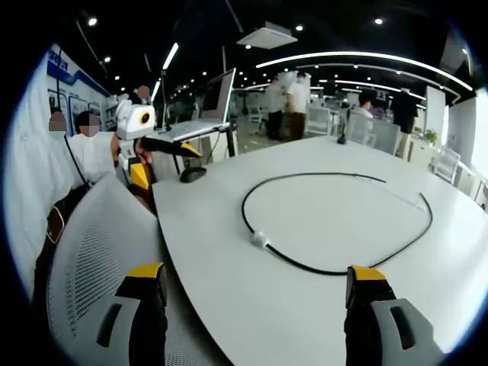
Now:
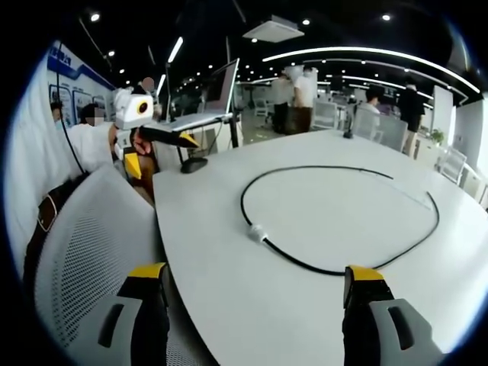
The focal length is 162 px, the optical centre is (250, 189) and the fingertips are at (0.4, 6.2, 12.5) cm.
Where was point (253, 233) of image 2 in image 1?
[255, 240]
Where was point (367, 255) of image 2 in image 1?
[362, 255]
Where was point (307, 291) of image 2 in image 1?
[310, 292]
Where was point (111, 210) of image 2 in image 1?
[117, 220]
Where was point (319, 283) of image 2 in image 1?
[321, 285]
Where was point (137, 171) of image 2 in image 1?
[144, 182]
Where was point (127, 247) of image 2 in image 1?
[135, 257]
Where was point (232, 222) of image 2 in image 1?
[234, 229]
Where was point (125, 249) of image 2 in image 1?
[133, 259]
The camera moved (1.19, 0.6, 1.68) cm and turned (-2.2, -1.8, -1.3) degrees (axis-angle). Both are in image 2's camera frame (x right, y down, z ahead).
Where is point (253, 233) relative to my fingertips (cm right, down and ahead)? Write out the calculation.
Same point in image 1: (255, 240)
Lens distortion: small
Without the rotation = (255, 240) rotated by (2.2, 1.8, 1.3) degrees = (259, 233)
Disparity in x = 259 - 253 = 6 px, too small to triangulate
Depth ~ 26.0 cm
Right of the camera = (x - centre x) * depth / focal length = (253 - 250) * 26.0 / 162 = 0.5 cm
Down from the camera = (y - centre y) * depth / focal length = (233 - 189) * 26.0 / 162 = 7.1 cm
Offset = (right, down, depth) - fingertips = (0.5, 7.1, 26.0) - (0.4, 6.2, 12.5) = (0.1, 0.9, 13.5) cm
Between the fingers? no
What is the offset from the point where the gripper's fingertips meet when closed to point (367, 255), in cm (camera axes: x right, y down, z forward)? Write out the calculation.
Same point in image 1: (362, 255)
Lens distortion: too large to triangulate
Depth ~ 19.8 cm
Right of the camera ~ 19.1 cm
Down from the camera ~ 10.6 cm
Offset = (right, down, depth) - fingertips = (19.1, 10.6, 19.8) - (0.4, 6.2, 12.5) = (18.7, 4.4, 7.3) cm
Between the fingers? no
